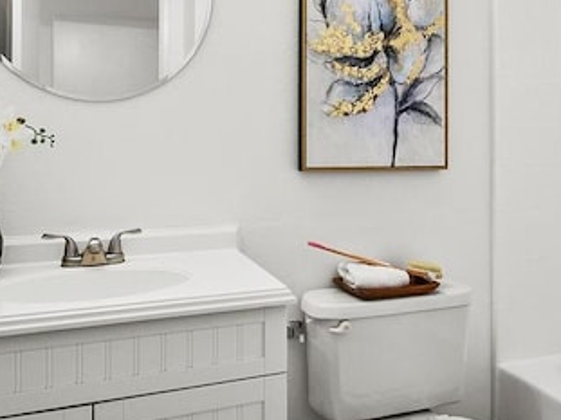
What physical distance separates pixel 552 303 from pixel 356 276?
868mm

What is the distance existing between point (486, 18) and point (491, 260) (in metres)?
0.84

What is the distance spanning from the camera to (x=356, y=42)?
1.81m

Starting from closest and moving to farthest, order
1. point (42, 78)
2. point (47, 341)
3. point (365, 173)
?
point (47, 341)
point (42, 78)
point (365, 173)

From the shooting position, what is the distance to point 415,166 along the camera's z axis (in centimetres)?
192

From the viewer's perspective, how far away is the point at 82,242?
1.60 meters

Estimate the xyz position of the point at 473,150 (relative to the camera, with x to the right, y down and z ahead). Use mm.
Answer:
(665, -205, 2022)

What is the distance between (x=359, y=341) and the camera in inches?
66.2

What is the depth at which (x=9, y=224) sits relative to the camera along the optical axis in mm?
1601

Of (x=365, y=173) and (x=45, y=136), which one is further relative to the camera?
(x=365, y=173)

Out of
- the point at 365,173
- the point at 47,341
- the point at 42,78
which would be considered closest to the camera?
the point at 47,341

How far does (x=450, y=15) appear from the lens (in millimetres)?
1957

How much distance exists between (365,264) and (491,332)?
0.59 metres

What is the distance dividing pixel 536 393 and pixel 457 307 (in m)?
0.43

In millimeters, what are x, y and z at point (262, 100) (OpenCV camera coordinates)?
(-50, -327, 1771)

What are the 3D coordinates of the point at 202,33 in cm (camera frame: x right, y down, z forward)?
(-22, -50, 168)

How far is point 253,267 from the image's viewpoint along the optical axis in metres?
1.51

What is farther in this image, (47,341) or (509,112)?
(509,112)

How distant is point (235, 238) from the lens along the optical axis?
68.2 inches

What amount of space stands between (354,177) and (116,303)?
36.6 inches

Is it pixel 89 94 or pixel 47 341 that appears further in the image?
pixel 89 94

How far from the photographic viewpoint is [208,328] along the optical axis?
49.6 inches

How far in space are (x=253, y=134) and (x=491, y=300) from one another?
102cm
